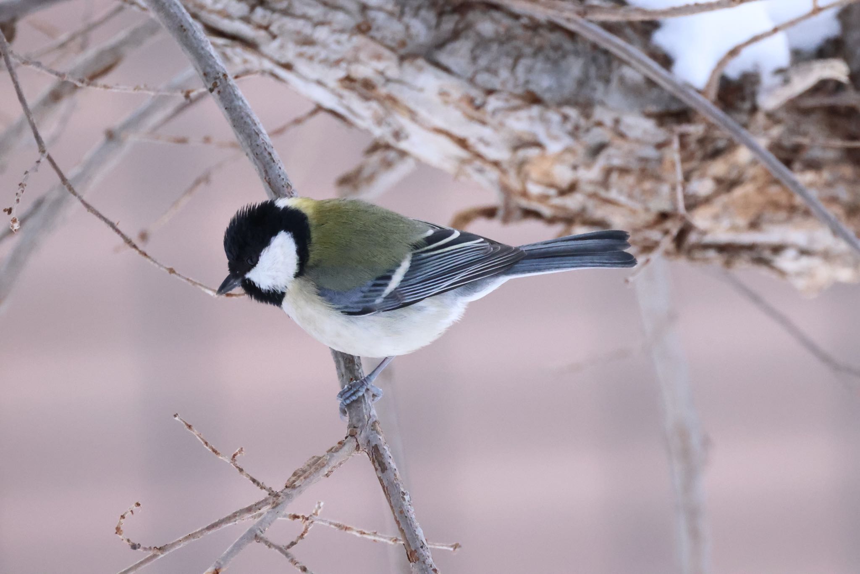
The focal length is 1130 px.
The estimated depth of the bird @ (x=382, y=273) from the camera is 371mm.
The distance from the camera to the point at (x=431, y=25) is 374mm.
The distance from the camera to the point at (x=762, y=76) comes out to 386mm.
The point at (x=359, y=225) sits 378mm from the camera.
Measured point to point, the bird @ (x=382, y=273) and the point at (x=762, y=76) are 147mm apart.
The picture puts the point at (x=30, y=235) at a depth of 374mm.
